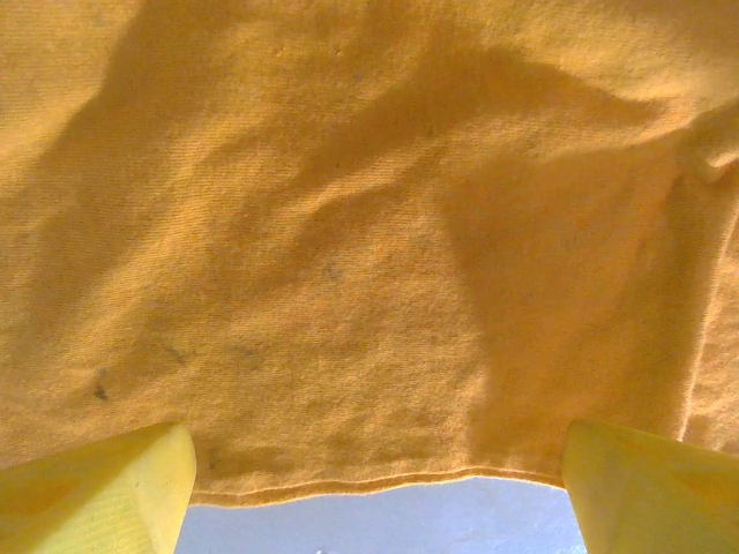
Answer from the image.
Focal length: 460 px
Measured from the camera, the golden-yellow t-shirt at [348, 231] is 103 mm away.
The distance from the camera to point [644, 218] is 108 mm.
Point [584, 454] lies at roughly 85 mm from the camera.
The 3D distance between the golden-yellow t-shirt at [348, 231] and point [613, 510] comes to 73 mm.
distance from point [57, 331] to point [652, 501] is roughly 124 mm
In this image, the depth of point [57, 331] is roughly 107 mm.
The distance separating point [584, 454] and point [588, 417] is roughly 48 mm.
Point [613, 510] sits 76 mm from the camera.
